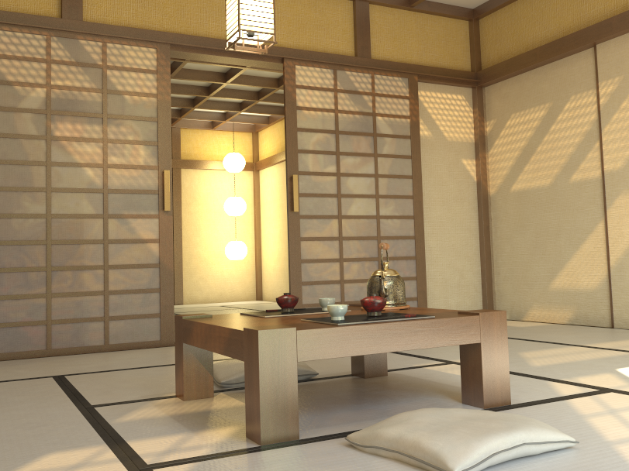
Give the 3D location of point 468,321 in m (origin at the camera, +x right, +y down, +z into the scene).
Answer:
(0.56, 0.32, 2.50)

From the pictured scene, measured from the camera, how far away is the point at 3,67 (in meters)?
4.70

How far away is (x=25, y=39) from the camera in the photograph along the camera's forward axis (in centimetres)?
477

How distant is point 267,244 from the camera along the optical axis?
1157 cm

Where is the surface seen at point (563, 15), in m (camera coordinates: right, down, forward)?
(2.08, -1.84, 5.62)

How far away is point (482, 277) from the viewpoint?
6.49 meters

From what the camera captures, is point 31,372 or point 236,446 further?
point 31,372

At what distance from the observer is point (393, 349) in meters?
2.35

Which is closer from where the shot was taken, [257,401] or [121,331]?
[257,401]

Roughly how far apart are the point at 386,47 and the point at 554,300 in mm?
2686

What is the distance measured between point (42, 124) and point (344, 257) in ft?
8.28

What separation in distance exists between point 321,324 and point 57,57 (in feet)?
11.3

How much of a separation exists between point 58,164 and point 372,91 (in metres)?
2.66

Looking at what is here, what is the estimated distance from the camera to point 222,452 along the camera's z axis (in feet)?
6.79

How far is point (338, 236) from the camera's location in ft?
18.9

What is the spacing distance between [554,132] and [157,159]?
3297 mm

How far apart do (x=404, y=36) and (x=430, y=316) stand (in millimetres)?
4376

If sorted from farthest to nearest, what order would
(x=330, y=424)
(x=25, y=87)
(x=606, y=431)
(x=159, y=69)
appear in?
(x=159, y=69) > (x=25, y=87) > (x=330, y=424) > (x=606, y=431)

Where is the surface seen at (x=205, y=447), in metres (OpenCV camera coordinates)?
(-0.33, 0.65, 2.14)

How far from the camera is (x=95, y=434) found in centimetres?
237

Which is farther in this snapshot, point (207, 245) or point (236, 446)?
point (207, 245)

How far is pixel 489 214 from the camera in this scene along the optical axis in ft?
21.4

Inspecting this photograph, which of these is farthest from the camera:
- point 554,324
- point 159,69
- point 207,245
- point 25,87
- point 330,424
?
point 207,245
